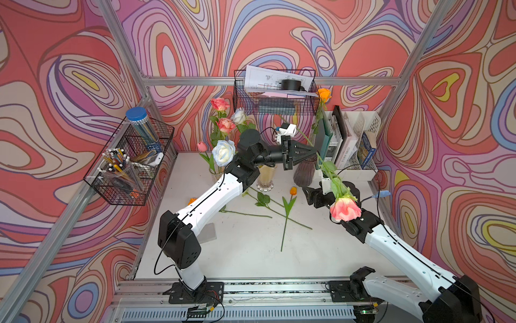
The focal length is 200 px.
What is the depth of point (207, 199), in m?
0.495
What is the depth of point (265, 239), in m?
0.888
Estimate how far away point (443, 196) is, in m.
0.719
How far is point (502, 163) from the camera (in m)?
0.548
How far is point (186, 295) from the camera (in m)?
0.688
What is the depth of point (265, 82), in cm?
88.4
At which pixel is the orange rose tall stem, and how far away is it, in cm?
(325, 95), 87.6 cm
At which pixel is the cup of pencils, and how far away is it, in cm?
(116, 167), 58.4 cm
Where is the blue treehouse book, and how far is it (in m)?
(365, 152), 1.027 m
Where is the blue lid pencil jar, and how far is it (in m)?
(138, 116), 0.715 m
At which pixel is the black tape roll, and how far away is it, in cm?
(294, 85), 83.7 cm
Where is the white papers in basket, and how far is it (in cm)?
(257, 79), 87.7 cm
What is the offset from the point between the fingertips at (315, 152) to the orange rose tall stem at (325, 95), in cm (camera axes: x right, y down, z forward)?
12.4, -27.9, 29.1
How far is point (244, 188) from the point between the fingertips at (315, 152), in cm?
23.5
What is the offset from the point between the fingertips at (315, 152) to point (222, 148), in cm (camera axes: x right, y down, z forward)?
-28.3, -1.6, 3.4
